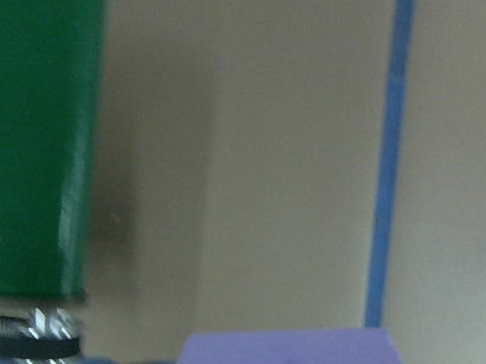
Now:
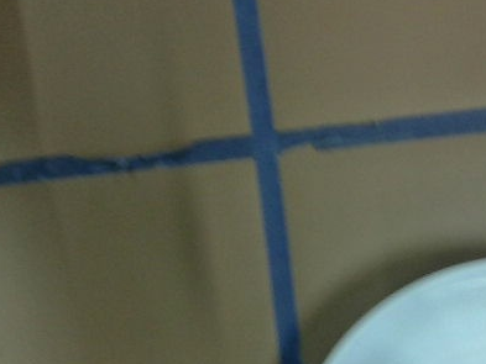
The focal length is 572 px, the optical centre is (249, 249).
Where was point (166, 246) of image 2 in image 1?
out of view
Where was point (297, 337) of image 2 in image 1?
out of view
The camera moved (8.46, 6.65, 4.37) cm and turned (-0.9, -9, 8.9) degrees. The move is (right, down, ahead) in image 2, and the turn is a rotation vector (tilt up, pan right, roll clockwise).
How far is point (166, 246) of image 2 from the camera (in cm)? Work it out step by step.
Match in image 1: out of view, so can't triangulate
Depth ≈ 26.2 cm
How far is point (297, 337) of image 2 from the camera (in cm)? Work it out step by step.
Match in image 1: out of view, so can't triangulate
Depth ≈ 26.7 cm
